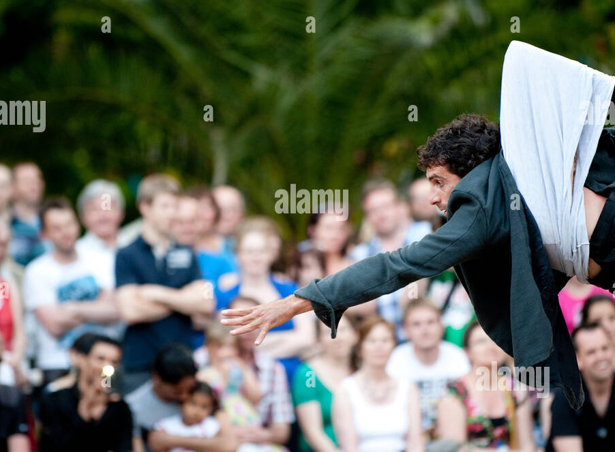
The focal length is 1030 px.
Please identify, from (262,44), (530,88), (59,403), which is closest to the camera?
(530,88)

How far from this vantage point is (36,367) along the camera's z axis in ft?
23.8

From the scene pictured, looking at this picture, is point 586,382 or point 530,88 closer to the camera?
point 530,88

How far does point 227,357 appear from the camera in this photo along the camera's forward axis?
691 cm

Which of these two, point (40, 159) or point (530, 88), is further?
point (40, 159)

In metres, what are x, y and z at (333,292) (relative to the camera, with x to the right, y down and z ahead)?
(0.10, 0.26, 3.96)

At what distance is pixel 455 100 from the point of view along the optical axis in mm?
10810

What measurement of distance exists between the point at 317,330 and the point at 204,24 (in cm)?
524

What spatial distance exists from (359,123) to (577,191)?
6715 millimetres

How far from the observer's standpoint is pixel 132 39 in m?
12.1

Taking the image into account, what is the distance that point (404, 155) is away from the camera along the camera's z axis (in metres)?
11.2

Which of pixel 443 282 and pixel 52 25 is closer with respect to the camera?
pixel 443 282

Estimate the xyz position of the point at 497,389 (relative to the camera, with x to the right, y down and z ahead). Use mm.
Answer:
(1236, 1065, 6721)

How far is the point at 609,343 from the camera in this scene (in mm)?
6463

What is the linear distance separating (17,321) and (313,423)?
86.5 inches

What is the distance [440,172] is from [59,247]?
12.7 ft

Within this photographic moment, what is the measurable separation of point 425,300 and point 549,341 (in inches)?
116

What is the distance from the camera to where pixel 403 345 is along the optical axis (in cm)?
704

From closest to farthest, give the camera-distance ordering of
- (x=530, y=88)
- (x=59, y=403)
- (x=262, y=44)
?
(x=530, y=88) → (x=59, y=403) → (x=262, y=44)

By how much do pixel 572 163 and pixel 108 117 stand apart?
8.13 meters

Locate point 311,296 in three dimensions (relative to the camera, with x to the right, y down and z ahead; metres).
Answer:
(0.01, 0.27, 3.95)

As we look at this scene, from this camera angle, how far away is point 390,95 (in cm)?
1089

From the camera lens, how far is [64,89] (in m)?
11.0
